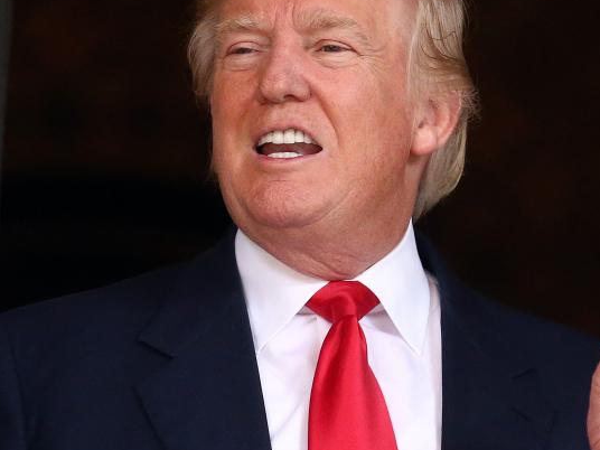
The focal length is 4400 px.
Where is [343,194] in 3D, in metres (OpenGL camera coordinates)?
(0.05, 0.04, -5.04)

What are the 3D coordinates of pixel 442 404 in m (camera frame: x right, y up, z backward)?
(0.16, -0.20, -4.95)

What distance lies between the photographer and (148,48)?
465 inches

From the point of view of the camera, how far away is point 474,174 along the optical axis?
12123mm

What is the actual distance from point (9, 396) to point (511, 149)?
7.30 meters

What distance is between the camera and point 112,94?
38.7 feet

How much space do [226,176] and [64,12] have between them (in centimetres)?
665

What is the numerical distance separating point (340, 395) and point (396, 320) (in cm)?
32

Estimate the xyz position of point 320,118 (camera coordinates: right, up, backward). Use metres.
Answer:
(0.02, 0.12, -5.05)

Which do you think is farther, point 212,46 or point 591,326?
point 591,326

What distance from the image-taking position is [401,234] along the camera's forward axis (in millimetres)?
5276

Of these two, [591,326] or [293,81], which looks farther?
[591,326]

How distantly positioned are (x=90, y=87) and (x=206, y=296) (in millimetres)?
6765

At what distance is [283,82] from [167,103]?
686 cm

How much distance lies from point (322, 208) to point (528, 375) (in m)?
0.34

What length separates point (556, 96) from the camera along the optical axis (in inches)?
475

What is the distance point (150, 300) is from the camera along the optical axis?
5.10 m

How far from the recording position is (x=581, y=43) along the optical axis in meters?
12.1

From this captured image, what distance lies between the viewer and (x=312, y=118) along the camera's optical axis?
5038 mm

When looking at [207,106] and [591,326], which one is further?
[591,326]

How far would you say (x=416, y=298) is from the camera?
5.20 m
